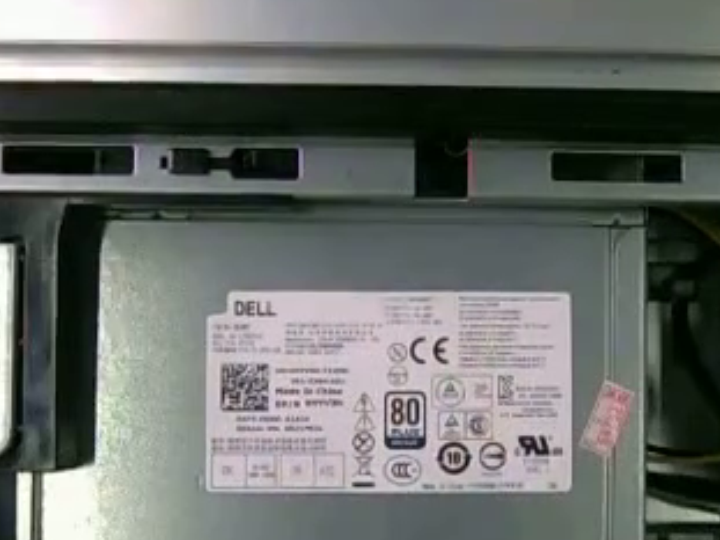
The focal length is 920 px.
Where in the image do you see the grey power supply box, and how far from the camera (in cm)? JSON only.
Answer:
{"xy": [334, 378], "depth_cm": 19.4}

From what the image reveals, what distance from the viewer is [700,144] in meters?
0.186

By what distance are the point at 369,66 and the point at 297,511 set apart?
219mm

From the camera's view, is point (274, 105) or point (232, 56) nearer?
point (274, 105)

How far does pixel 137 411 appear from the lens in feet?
0.642

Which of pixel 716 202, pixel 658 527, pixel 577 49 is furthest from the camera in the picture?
pixel 577 49

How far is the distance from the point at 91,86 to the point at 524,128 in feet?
0.286

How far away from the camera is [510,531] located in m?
0.188

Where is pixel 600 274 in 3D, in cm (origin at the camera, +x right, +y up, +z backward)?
(5.2, -0.1, -19.4)

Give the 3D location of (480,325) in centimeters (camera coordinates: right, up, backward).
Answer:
(2.6, -1.2, -19.4)

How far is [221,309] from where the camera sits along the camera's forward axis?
0.648 ft

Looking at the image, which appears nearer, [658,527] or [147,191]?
[147,191]

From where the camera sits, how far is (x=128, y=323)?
19.8cm

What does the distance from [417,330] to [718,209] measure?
0.068 m

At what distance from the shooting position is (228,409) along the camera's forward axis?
19.5 cm

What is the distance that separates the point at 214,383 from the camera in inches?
7.70

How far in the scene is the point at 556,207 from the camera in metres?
0.195

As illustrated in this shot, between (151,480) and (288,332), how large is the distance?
0.043 meters
